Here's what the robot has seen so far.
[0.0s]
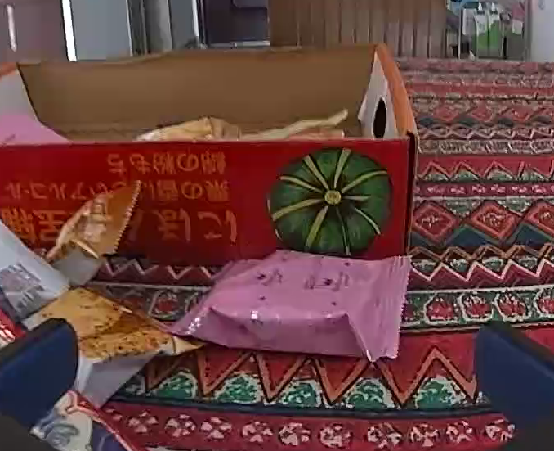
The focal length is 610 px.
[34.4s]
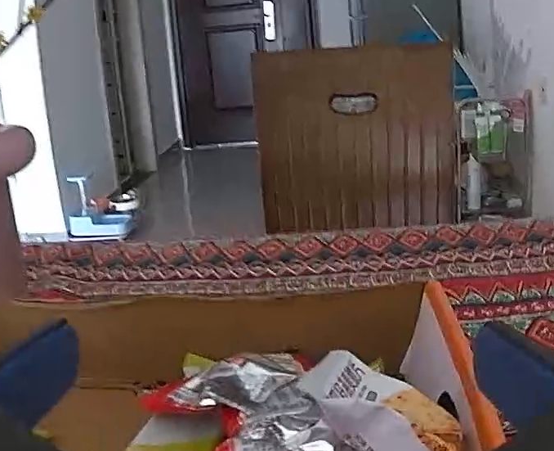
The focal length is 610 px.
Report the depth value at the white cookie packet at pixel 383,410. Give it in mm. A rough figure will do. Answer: The white cookie packet at pixel 383,410 is at a depth of 208 millimetres.
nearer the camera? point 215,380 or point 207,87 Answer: Comparing point 215,380 with point 207,87, the nearer to the camera is point 215,380.
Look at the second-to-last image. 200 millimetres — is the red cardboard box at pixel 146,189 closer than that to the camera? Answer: no
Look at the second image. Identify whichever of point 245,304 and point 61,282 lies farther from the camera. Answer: Between point 61,282 and point 245,304, the one that lies farther from the camera is point 61,282.
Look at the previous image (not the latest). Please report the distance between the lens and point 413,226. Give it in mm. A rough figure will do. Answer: Looking through the camera, point 413,226 is about 341 millimetres away.
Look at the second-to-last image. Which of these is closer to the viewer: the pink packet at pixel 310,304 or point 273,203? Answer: Of the pink packet at pixel 310,304 and point 273,203, the shallower in depth is the pink packet at pixel 310,304.
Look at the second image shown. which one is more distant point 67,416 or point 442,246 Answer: Between point 67,416 and point 442,246, the greater distance from the camera belongs to point 442,246.
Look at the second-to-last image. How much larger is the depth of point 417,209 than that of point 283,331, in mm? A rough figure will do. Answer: From the viewpoint, point 417,209 is farther than point 283,331 by approximately 123 millimetres.
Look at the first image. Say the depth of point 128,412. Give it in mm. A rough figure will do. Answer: Point 128,412 has a depth from the camera of 217 millimetres.
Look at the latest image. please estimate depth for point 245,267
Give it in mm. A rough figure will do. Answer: Relative to the camera, point 245,267 sits at a depth of 579 millimetres.
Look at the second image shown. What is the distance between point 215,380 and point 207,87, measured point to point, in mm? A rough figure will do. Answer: The vector from point 215,380 to point 207,87 has a length of 4564 millimetres.
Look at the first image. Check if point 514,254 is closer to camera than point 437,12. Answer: yes
